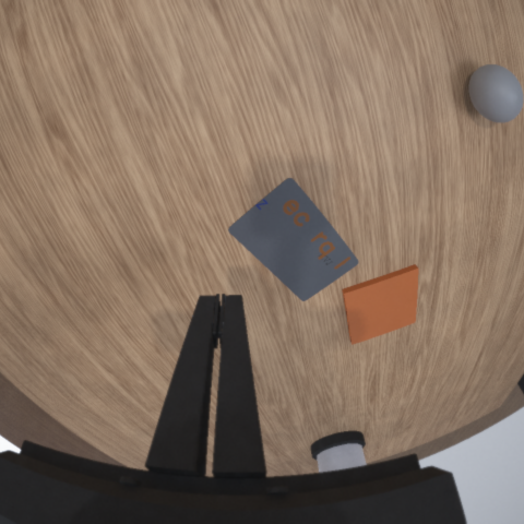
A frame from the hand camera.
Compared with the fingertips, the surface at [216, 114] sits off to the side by 6 millimetres to the left.
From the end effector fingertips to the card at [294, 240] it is 89 millimetres.
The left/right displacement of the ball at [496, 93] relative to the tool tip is 158 millimetres to the right.
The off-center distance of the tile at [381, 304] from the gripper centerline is 124 millimetres to the right.
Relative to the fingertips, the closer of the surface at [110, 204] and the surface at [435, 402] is the surface at [110, 204].
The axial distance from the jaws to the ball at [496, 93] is 47 millimetres.
